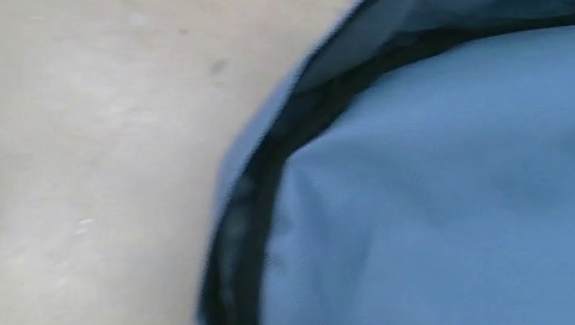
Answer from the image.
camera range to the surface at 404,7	0.227 meters.
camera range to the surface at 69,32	0.285 meters.
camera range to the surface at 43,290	0.243 meters.
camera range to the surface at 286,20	0.305 meters.
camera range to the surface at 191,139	0.277 meters.
